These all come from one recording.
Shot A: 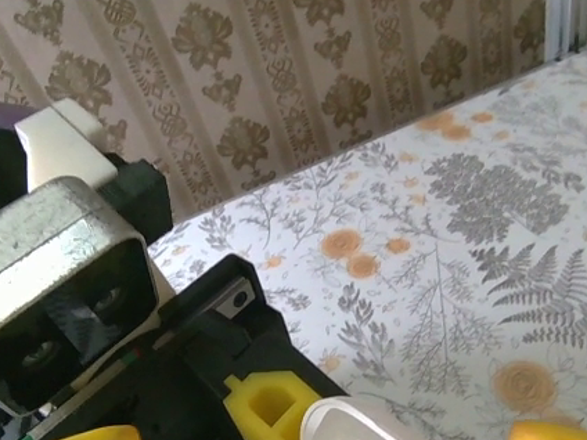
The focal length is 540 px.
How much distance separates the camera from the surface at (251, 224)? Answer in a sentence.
The estimated depth of the surface at (251, 224) from the camera is 582 millimetres.
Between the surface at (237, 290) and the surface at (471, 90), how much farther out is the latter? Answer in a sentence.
Behind the surface at (237, 290), at a greater camera distance, sits the surface at (471, 90), by 568 millimetres.
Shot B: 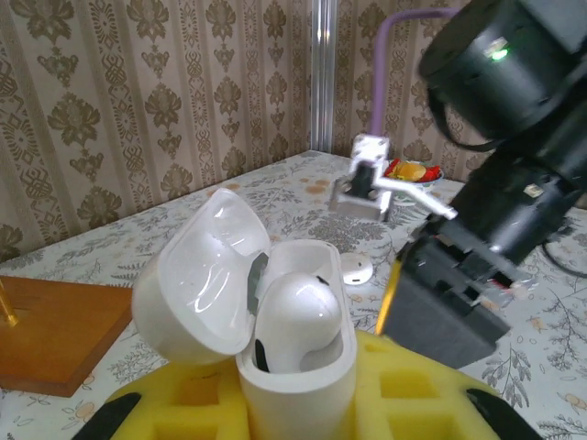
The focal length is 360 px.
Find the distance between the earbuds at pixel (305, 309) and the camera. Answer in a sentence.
Relative to the camera, the earbuds at pixel (305, 309) sit at a depth of 59 millimetres.
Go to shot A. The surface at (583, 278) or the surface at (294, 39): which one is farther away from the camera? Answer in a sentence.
Between the surface at (294, 39) and the surface at (583, 278), the one that lies farther from the camera is the surface at (294, 39).
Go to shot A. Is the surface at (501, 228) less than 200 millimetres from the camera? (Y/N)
N
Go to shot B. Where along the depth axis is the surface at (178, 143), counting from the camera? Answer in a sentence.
Looking through the camera, the surface at (178, 143) is about 638 millimetres away.
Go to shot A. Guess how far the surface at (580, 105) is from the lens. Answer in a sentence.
The surface at (580, 105) lies at roughly 584 millimetres from the camera.
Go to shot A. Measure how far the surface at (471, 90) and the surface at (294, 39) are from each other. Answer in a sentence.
A string stretched from the surface at (471, 90) to the surface at (294, 39) would measure 273 millimetres.
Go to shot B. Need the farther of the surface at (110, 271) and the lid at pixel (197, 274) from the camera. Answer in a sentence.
Ranking the surface at (110, 271) and the lid at pixel (197, 274) by depth, the farther comes out as the surface at (110, 271).
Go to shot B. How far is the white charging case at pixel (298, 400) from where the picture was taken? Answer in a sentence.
The distance between the lens and the white charging case at pixel (298, 400) is 53 millimetres.
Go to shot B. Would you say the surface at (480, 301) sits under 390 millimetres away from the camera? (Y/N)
Y
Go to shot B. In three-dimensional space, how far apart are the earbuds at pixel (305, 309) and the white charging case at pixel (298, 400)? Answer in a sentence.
The distance of the earbuds at pixel (305, 309) from the white charging case at pixel (298, 400) is about 13 millimetres.
